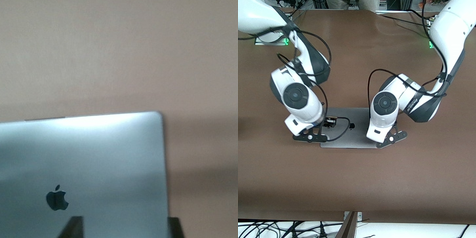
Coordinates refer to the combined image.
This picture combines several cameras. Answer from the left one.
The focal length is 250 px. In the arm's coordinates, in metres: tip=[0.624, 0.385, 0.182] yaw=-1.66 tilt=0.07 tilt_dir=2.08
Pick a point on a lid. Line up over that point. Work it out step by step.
Lid: pixel (62, 163)
Going straight down, the gripper lands at: (140, 162)
Error right in the image ≈ -0.106 m
Error up in the image ≈ 0.000 m
Image right, in the arm's axes = (cos(yaw), sin(yaw)) = (cos(-1.66), sin(-1.66)) = (-0.089, -0.996)
Image up, in the arm's axes = (-sin(yaw), cos(yaw)) = (0.996, -0.089)
Move = error right × image right + error up × image up = -0.106 × (-0.089, -0.996) + 0.000 × (0.996, -0.089) = (0.009, 0.106) m
Goal = tip + move = (0.624, 0.385) + (0.009, 0.106) = (0.633, 0.491) m
Distance to move = √(0.009² + 0.106²) = 0.106 m
Lined up already (within 0.02 m)? 0.106 ≥ 0.02, so no
